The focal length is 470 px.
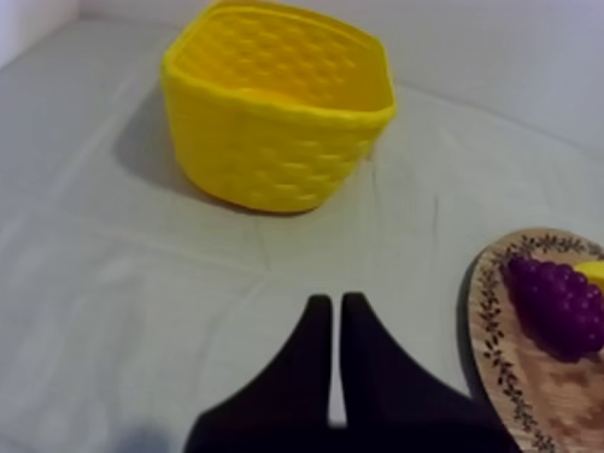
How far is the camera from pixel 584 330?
13.18 inches

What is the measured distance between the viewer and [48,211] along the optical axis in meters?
0.363

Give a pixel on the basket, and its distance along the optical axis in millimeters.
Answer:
[275,146], 348 millimeters

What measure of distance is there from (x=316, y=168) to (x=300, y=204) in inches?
1.85

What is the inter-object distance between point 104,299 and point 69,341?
0.044 metres

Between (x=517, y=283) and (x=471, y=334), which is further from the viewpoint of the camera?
(x=517, y=283)

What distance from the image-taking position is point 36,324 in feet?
0.952

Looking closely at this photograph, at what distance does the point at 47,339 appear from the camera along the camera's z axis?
0.933 ft

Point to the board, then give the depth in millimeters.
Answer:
(553, 387), 331 millimeters

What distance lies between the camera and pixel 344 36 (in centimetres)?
47.7

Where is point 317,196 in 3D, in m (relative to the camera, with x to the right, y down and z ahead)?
(0.014, -0.026, 0.410)

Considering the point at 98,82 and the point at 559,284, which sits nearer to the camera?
the point at 559,284

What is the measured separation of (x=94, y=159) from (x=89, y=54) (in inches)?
9.26

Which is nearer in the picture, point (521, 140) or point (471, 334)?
point (471, 334)

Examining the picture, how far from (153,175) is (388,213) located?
0.767ft

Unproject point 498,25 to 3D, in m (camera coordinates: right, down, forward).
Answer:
(0.278, -0.290, 0.582)

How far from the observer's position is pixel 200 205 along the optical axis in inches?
16.27

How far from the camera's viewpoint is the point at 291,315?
34.7cm

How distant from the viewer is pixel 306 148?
1.151 ft
